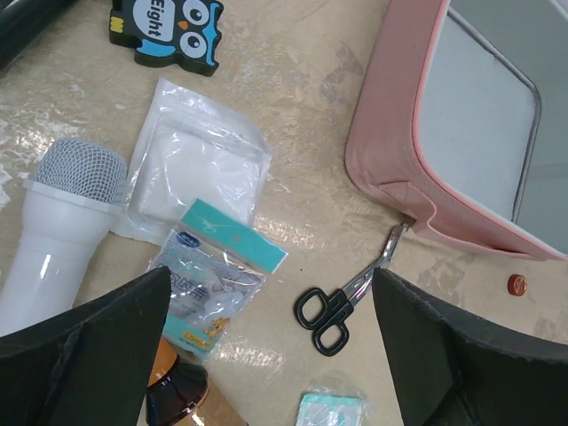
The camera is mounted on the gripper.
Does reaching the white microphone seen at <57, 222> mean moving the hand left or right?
Left.
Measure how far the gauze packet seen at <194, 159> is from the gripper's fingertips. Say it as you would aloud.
Five inches.
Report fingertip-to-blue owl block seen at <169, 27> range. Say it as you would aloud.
Seven inches.
